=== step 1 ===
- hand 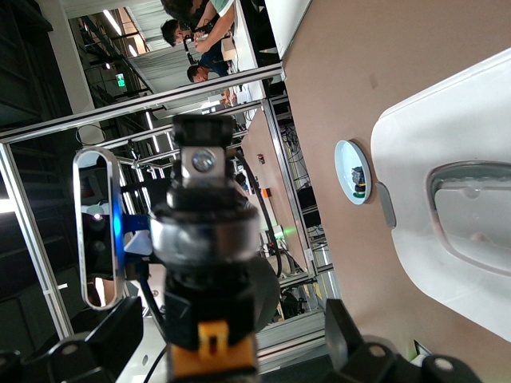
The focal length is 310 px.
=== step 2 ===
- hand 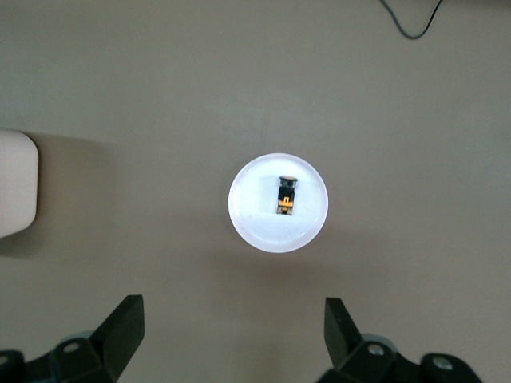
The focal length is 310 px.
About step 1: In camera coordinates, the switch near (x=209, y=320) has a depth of 208 mm.
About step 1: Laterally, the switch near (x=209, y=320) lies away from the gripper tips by 21 mm to the left.
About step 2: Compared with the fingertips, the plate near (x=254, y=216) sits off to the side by 9 mm to the right.
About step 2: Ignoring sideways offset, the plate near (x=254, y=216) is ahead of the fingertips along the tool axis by 429 mm.
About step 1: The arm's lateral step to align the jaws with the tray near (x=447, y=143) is 181 mm to the right.
